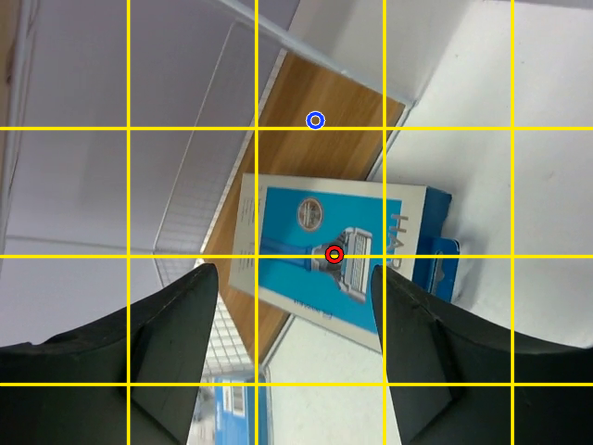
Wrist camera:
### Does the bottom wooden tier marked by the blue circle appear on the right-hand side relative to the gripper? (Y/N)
Y

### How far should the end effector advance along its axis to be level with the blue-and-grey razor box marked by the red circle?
2.9 inches more.

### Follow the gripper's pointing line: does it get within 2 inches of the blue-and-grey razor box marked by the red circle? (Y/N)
N

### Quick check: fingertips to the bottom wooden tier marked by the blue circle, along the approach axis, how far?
The bottom wooden tier marked by the blue circle is 8.8 inches ahead.

